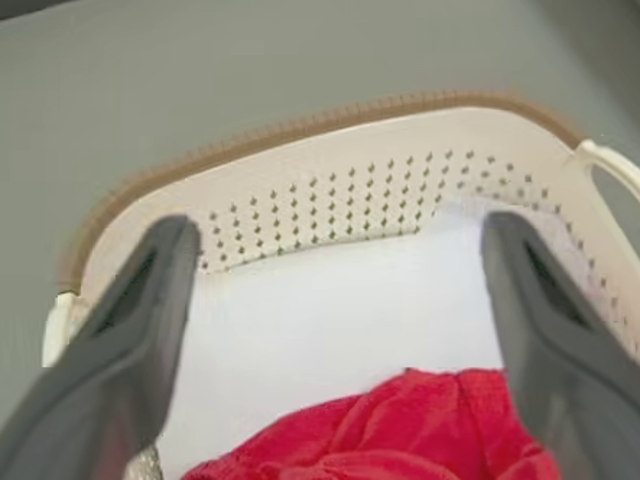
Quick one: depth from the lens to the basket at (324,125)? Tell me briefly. Approximately 40 centimeters.
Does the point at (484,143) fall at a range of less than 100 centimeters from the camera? Yes
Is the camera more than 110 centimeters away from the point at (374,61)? No
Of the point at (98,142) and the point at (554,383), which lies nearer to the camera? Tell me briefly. That's the point at (554,383).
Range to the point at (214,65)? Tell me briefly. The point at (214,65) sits about 60 centimeters away.
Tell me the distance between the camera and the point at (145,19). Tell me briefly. Close to 62 centimeters.
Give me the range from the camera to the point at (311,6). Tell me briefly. Close to 63 centimeters.
